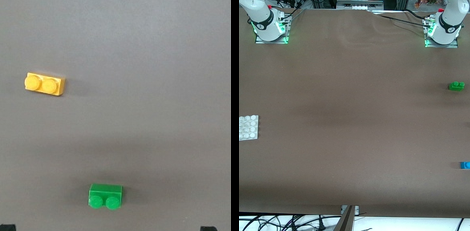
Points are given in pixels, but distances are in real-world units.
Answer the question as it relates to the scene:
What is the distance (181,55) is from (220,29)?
8.7 centimetres

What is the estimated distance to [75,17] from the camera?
0.588 meters

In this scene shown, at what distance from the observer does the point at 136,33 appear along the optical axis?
1.926ft

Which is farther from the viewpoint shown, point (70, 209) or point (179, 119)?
point (70, 209)

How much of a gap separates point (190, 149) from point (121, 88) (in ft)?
0.603

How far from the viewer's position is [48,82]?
0.563 m

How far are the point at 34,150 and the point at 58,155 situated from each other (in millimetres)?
48

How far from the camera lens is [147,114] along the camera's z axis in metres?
0.610

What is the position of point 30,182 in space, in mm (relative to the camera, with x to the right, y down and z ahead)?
(-173, 137, 643)

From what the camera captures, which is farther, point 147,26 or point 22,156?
point 22,156

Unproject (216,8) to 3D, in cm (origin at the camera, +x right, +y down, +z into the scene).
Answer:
(19.0, -20.1, 57.2)

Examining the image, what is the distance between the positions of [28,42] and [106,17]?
156 mm

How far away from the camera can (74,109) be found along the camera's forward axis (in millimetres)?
615

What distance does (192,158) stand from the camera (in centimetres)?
62.0

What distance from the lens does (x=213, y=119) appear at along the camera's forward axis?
605 mm

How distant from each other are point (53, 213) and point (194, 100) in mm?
370

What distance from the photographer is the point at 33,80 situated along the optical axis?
1.845ft

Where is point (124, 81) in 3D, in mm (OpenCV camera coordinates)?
(18, -66, 602)

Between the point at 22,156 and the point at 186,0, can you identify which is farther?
the point at 22,156

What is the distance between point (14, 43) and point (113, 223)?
0.411 metres

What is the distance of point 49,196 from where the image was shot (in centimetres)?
64.7
